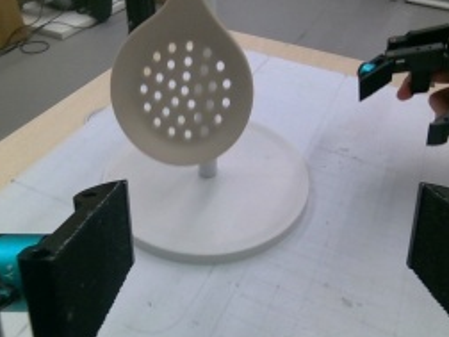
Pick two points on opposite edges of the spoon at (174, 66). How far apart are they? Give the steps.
Real span ≈ 9.5 cm
Edges: (130, 33), (247, 121)
Span in pixels = √((247 − 130)² + (121 − 33)²) = 146 px
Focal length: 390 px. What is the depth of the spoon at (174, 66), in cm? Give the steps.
Depth = focal length × real span ÷ span in pixels = 390 × 9.5 ÷ 146 = 25.4 cm
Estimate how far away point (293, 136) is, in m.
0.468
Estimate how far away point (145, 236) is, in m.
0.334
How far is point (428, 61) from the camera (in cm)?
34.1
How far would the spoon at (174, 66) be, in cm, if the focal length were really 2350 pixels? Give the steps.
Depth = focal length × real span ÷ span in pixels = 2350 × 9.5 ÷ 146 = 152.9 cm
